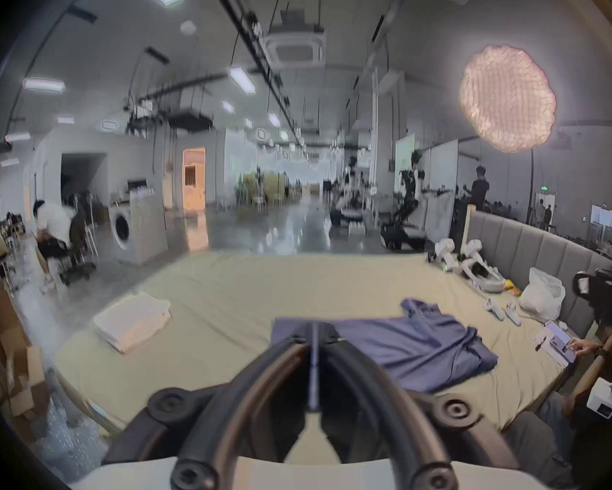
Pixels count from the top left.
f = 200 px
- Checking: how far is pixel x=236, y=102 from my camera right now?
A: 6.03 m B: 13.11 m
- A
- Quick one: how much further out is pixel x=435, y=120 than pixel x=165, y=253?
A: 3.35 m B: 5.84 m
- A
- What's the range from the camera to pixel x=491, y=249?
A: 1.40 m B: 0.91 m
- B
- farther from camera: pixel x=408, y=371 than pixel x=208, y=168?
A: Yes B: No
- B
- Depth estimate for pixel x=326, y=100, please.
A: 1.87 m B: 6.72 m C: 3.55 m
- B
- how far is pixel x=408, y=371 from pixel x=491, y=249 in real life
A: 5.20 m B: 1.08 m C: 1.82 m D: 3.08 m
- B
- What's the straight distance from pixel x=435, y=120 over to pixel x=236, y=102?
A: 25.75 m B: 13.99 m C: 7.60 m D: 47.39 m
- C
